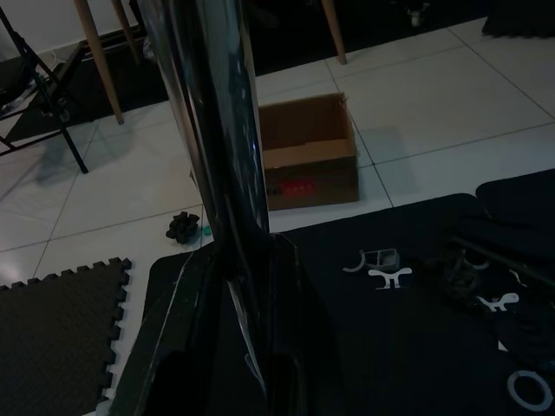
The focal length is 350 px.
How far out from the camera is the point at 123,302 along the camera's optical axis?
962 mm

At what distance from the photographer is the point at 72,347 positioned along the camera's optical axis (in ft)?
2.92

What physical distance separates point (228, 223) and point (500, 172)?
1081mm

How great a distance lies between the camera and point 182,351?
0.213 ft

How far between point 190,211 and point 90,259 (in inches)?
13.44

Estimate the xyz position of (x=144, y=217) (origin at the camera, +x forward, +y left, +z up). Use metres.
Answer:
(1.170, 0.446, -0.035)

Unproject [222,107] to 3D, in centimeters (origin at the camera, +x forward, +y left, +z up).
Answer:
(7.5, 1.2, 2.1)

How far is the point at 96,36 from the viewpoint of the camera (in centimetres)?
140.0

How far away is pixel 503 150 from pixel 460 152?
0.370 ft

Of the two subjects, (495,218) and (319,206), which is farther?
(319,206)

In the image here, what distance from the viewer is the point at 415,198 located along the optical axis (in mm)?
966

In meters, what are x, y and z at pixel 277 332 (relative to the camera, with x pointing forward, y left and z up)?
(0.065, 0.000, -0.023)

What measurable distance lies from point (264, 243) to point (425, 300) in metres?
0.79

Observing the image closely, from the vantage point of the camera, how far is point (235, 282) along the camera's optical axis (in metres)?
0.09

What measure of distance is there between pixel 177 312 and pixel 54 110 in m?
1.59

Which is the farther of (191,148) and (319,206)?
(319,206)

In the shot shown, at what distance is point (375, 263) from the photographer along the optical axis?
854 millimetres

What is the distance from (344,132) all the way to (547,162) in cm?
56.0

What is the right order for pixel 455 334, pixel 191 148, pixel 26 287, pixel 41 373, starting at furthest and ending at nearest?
pixel 26 287, pixel 41 373, pixel 455 334, pixel 191 148

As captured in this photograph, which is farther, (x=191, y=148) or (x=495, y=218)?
(x=495, y=218)

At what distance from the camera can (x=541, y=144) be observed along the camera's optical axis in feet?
3.26

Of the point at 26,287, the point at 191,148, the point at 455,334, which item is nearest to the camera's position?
the point at 191,148

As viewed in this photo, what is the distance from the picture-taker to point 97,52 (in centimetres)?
142.7
